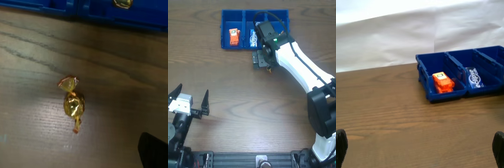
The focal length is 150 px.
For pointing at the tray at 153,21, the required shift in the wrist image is up.
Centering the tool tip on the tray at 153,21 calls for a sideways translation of seven centimetres right.
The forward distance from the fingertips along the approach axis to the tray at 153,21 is six centimetres.
